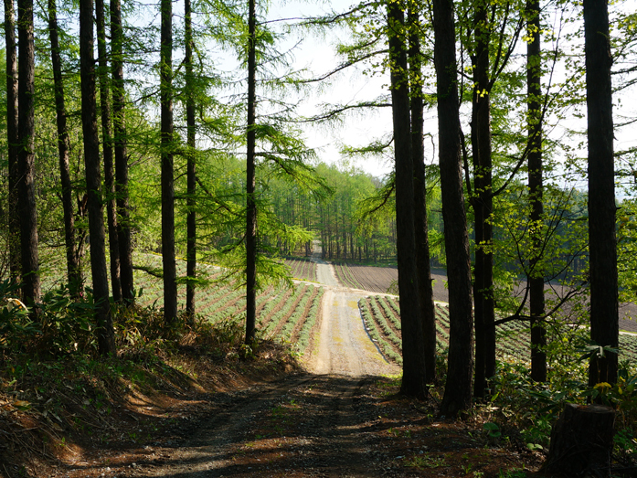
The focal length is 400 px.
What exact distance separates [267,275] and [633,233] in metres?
8.75

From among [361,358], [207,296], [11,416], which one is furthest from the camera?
[207,296]

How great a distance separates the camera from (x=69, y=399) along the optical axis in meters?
4.75

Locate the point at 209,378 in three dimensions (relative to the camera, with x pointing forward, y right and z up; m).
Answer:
(8.53, -2.37, -3.03)

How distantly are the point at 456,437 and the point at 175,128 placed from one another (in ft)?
29.2

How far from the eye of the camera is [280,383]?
10055 mm

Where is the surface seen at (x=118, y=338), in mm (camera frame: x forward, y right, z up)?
(7534, -3887, -1932)

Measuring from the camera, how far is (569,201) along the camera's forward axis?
6.93 meters

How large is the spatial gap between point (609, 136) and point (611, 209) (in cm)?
93

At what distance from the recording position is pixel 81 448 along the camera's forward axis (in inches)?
164

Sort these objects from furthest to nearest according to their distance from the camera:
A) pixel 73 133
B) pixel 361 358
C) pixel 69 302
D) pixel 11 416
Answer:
pixel 361 358 → pixel 73 133 → pixel 69 302 → pixel 11 416

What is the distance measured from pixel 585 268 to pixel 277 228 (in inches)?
289

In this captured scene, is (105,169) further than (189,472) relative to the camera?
Yes

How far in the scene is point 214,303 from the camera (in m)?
25.3

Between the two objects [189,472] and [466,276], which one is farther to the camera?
[466,276]

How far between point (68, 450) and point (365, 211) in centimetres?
883

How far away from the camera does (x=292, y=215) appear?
7254 centimetres

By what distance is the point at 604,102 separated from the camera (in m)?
5.28

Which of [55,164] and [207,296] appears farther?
[207,296]

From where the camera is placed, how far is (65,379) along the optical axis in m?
5.08

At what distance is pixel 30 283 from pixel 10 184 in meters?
2.58

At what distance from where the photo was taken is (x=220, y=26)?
32.1ft

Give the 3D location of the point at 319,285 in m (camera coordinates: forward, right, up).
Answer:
(42.31, 0.02, -4.94)
